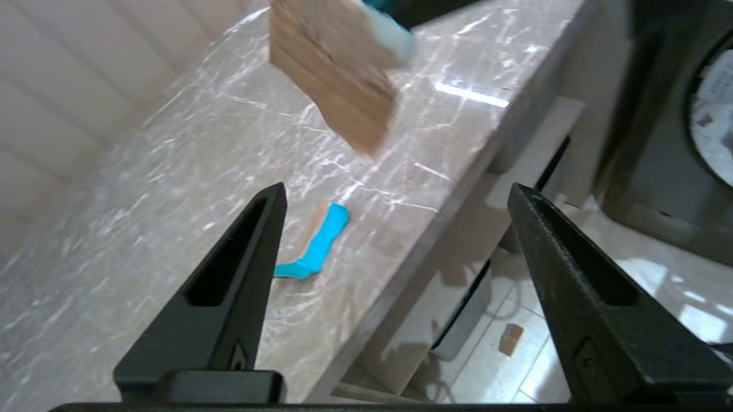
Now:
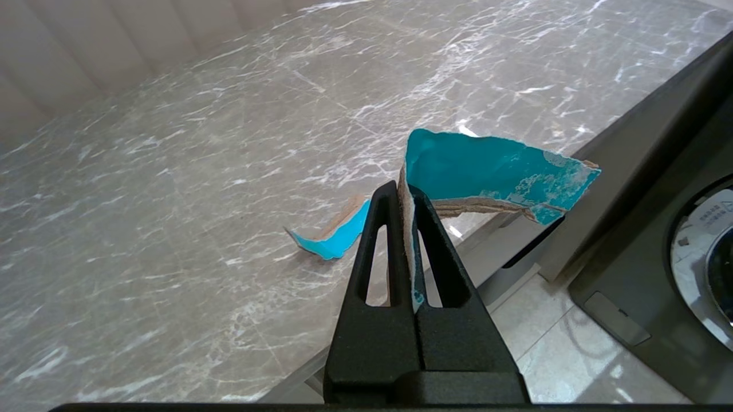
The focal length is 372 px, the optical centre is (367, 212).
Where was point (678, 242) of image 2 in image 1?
[698, 124]
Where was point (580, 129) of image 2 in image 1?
[531, 49]
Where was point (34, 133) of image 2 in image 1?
[20, 243]
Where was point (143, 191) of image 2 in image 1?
[125, 266]
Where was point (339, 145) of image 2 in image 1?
[293, 155]
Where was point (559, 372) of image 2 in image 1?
hidden
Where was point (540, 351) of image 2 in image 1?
hidden
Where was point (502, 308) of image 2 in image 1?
hidden
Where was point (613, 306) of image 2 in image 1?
[652, 211]
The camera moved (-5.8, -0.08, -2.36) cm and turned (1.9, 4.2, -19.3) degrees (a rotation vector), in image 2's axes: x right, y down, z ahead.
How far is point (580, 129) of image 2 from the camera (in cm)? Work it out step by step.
Match in image 1: (531, 49)
Lens distortion: small
With the camera's turn undone = (531, 49) rotated by (-1.9, -4.2, 19.3) degrees = (538, 124)
Shift in x = 538 - 580 = -42 px
Pixels from centre = 538 - 367 = 171 px
Depth = (focal length * move right - pixels from centre * move ahead) / shift = (372 * (-5.8) - 171 * (-2.36)) / (-42) = (-2157.6 - (-403.56)) / (-42) = -1754.04 / (-42) = 41.8 cm
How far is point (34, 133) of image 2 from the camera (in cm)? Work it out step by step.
Match in image 1: (20, 243)
Lens distortion: small
With the camera's turn undone = (20, 243) rotated by (-1.9, -4.2, 19.3) degrees = (-26, 128)
Shift in x = -26 - 34 = -60 px
Pixels from centre = -26 - 367 = -393 px
Depth = (focal length * move right - pixels from centre * move ahead) / shift = (372 * (-5.8) - (-393) * (-2.36)) / (-60) = (-2157.6 - 927.48) / (-60) = -3085.08 / (-60) = 51.4 cm
